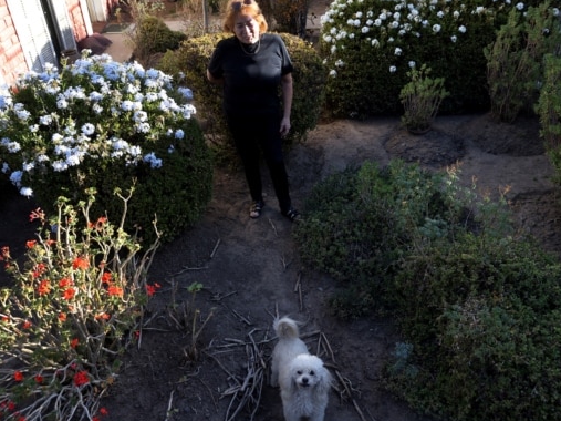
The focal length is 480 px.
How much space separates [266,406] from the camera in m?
3.08

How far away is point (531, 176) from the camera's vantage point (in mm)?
4893

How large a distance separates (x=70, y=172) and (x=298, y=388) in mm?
2281

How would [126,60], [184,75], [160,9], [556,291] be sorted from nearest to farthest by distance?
[556,291]
[184,75]
[126,60]
[160,9]

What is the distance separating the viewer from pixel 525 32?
229 inches

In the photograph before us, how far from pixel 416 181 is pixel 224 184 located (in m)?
2.09

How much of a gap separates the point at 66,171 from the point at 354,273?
2.33m

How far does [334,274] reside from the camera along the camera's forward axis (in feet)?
12.7

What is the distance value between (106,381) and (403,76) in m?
4.97

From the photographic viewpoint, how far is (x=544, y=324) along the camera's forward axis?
2.87 metres

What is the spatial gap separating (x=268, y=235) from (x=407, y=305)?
4.98ft

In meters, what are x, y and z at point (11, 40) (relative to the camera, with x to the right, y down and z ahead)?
(-3.52, -2.23, 6.33)

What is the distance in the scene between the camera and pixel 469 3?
593 cm

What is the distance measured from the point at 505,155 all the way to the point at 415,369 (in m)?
3.23

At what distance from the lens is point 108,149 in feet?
11.8

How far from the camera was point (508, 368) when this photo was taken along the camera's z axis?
2.66 metres

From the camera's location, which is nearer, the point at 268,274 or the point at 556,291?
the point at 556,291

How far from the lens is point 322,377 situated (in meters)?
2.62

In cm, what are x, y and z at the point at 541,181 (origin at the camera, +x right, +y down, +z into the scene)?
(263, -30, 480)

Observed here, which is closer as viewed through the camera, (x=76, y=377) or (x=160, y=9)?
(x=76, y=377)

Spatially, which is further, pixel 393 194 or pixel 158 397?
pixel 393 194

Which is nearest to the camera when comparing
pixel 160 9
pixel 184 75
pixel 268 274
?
pixel 268 274

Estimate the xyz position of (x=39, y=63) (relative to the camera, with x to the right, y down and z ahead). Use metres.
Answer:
(-3.59, -2.19, 7.20)
